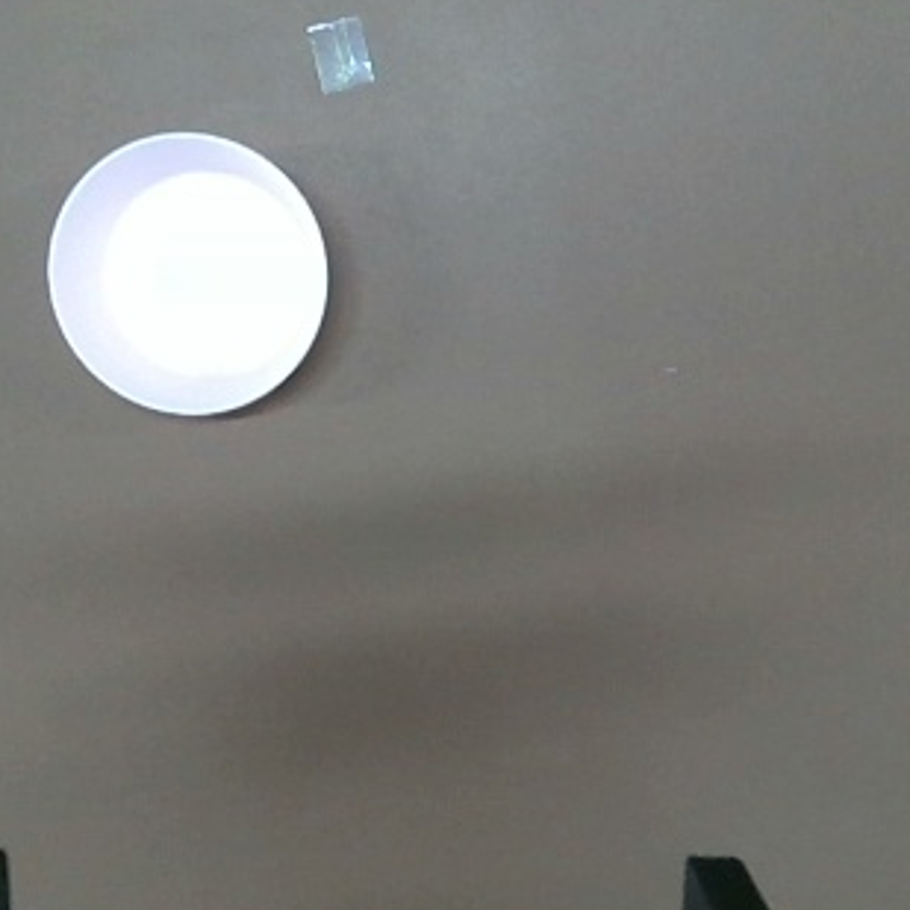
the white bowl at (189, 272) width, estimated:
12.4cm
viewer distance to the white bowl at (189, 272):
52.5cm
